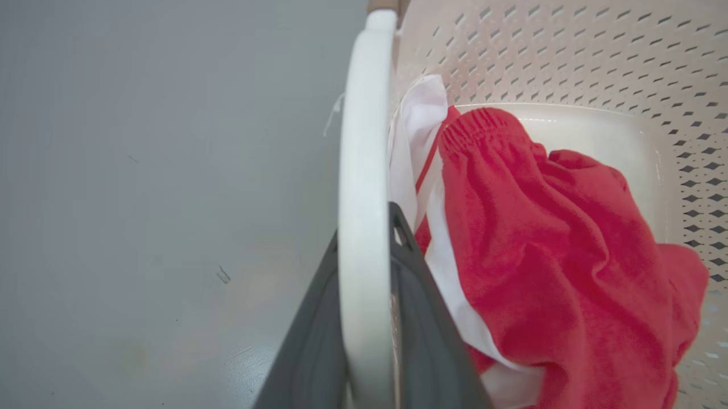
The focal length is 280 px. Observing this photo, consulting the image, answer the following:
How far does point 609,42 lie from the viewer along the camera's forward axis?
0.612 feet

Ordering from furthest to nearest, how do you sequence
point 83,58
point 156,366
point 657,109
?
point 83,58, point 156,366, point 657,109

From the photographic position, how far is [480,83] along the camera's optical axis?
0.662 feet

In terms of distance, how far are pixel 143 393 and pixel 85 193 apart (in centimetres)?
26.7

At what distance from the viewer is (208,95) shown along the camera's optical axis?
1.274 ft

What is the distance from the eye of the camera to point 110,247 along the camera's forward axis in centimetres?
34.8

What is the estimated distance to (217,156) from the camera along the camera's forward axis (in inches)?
14.89

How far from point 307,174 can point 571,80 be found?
11.12 inches

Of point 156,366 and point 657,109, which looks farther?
point 156,366

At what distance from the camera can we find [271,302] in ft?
0.978

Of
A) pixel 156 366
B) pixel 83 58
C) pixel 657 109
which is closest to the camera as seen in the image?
pixel 657 109

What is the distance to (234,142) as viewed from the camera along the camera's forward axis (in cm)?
38.1

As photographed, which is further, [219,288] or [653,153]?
[219,288]

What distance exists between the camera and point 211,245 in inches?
13.49

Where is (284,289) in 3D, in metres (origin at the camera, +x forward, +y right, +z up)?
(0.308, -0.088, -0.104)

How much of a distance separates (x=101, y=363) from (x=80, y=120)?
32.2cm

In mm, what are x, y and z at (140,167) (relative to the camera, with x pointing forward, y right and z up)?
(368, -302, 37)

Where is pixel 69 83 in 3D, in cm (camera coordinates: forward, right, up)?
(37.3, -41.9, 15.9)

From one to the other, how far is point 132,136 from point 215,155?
0.391ft

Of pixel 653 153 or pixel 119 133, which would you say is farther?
pixel 119 133

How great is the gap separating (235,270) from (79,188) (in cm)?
25.4

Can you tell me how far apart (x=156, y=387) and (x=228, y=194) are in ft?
0.789

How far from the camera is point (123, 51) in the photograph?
0.385 m
